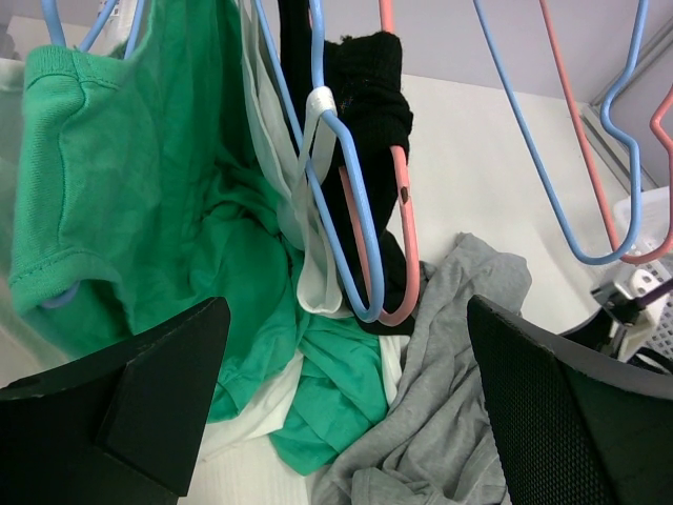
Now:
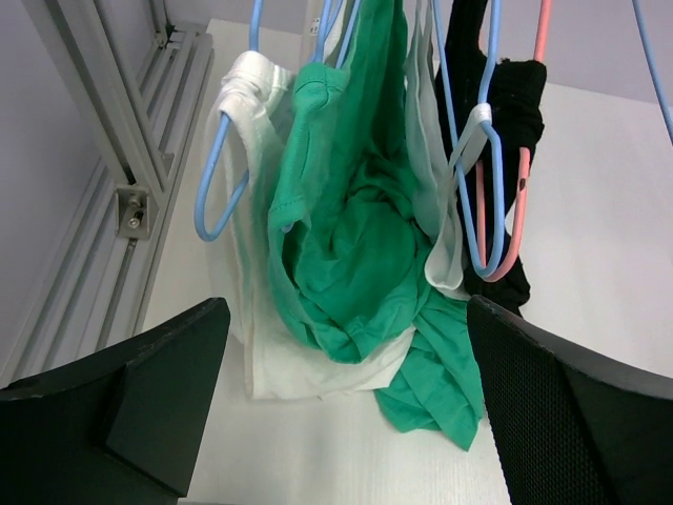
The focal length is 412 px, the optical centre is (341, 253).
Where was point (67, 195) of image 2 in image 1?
out of view
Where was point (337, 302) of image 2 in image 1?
hidden
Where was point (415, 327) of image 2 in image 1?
[303, 354]
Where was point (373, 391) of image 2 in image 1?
[267, 436]
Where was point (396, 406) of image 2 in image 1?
[296, 447]
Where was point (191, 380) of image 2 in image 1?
on the gripper
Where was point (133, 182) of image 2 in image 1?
out of view
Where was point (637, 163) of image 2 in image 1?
[497, 146]
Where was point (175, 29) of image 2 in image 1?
out of view
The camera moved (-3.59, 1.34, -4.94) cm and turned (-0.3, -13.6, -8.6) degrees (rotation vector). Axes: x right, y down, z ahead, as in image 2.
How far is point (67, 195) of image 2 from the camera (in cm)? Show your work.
Match in image 1: out of view, so can't triangulate
Depth by eye ≈ 46.9 cm
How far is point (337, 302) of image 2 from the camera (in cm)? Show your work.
Match in image 1: hidden, so can't triangulate
Depth by eye ≈ 39.8 cm
